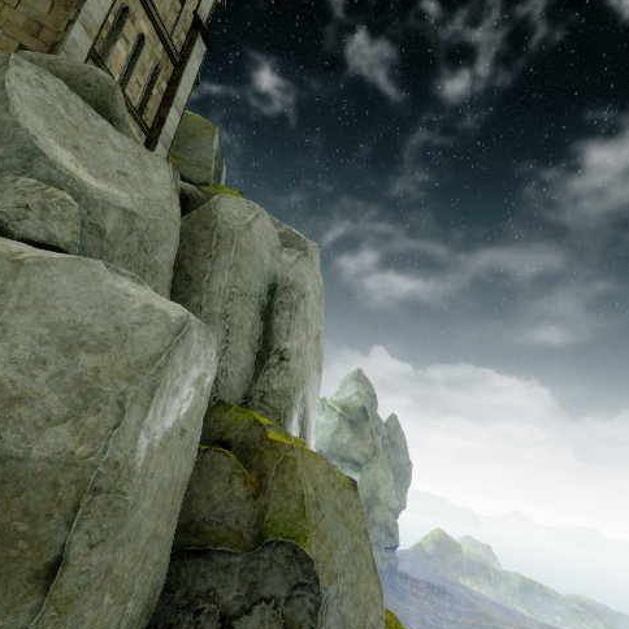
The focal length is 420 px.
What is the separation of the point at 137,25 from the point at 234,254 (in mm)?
9434

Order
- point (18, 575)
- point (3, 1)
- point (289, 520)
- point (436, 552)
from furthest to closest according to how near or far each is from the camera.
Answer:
1. point (436, 552)
2. point (3, 1)
3. point (289, 520)
4. point (18, 575)

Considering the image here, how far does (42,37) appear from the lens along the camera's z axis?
1144cm

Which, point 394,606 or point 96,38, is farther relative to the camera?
point 394,606

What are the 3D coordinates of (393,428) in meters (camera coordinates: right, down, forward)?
(13.49, 19.83, 70.29)

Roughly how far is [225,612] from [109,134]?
9.88 meters

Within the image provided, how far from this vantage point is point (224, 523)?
7.31 meters

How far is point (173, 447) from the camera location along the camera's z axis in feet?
18.6

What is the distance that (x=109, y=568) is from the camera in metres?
4.44

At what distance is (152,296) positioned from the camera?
5859 mm

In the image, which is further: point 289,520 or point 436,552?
point 436,552

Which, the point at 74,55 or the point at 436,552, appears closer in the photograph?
the point at 74,55

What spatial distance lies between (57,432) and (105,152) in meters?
6.97

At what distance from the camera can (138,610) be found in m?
5.35

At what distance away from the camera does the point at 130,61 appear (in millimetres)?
14770

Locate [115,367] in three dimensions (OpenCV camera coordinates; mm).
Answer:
(-2320, 630, 4800)

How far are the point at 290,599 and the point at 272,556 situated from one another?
812 millimetres

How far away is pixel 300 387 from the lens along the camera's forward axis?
45.2ft

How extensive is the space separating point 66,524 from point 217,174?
20868 millimetres

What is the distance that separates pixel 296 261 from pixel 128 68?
27.9 feet

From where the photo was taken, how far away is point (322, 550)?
7.67 m

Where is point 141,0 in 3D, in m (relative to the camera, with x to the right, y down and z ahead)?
(-5.83, -10.43, 14.79)

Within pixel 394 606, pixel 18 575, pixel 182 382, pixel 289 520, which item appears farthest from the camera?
pixel 394 606
